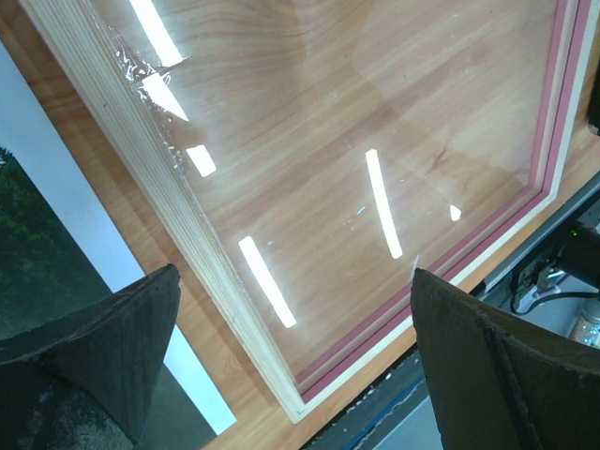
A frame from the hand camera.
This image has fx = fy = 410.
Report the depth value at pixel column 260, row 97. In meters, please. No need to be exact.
0.19
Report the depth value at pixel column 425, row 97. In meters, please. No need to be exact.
0.26
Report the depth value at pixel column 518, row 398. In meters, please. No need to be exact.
0.08
